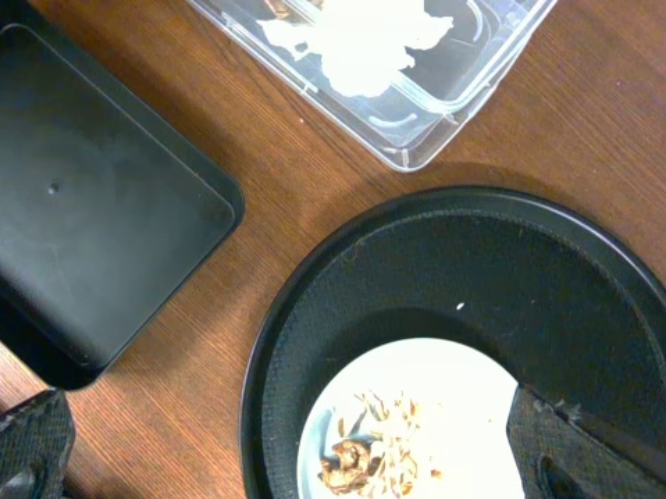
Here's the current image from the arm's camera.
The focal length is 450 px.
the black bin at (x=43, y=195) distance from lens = 33.1 centimeters.
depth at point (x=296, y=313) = 34.9 centimeters.
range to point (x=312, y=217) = 36.5 centimeters.
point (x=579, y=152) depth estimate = 41.1 centimeters.
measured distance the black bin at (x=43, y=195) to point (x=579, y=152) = 44.7 centimeters.
